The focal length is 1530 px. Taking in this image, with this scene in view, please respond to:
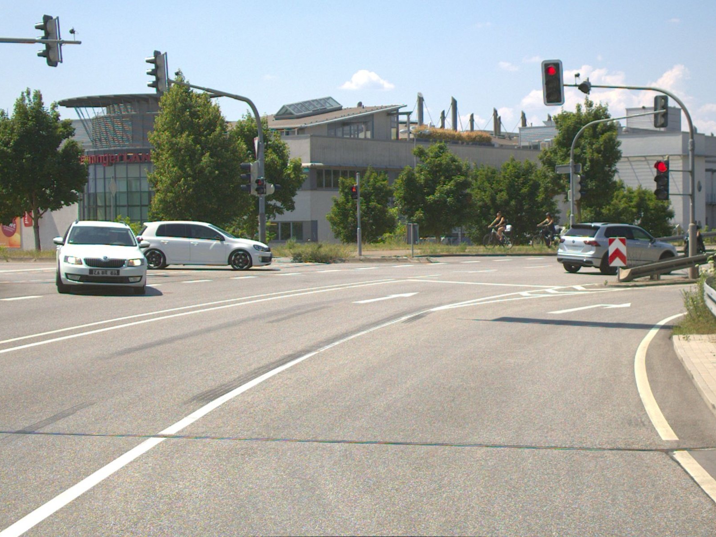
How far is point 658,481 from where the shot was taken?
9.76 m

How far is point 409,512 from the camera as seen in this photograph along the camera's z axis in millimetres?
8635

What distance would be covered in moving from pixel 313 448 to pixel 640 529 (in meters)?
3.36

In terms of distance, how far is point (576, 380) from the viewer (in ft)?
53.5

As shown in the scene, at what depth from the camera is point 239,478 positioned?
31.7 ft

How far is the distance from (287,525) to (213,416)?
4.67 meters

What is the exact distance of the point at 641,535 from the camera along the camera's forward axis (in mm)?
8062

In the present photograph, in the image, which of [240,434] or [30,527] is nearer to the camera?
[30,527]

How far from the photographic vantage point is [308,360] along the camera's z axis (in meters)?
18.2

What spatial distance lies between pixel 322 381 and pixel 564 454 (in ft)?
16.8

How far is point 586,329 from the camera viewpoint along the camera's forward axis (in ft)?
83.0

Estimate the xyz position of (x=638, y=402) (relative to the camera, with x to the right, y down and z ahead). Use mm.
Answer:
(2606, 1235, 14254)

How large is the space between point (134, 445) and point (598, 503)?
359 centimetres

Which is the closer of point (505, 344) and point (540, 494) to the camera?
point (540, 494)

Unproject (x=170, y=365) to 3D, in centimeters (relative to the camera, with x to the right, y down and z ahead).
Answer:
(-210, 108, 1714)

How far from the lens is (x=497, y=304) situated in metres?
31.4

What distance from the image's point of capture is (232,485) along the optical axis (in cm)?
937

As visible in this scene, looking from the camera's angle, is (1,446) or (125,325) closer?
(1,446)

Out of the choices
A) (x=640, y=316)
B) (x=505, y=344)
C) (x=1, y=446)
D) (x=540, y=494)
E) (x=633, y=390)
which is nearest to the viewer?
(x=540, y=494)

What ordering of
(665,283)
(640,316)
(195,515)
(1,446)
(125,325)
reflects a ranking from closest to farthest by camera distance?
1. (195,515)
2. (1,446)
3. (125,325)
4. (640,316)
5. (665,283)

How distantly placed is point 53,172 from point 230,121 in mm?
9590

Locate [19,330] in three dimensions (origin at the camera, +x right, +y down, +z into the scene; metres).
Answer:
(-4.81, 0.88, 21.80)

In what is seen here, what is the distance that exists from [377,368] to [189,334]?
5.08m
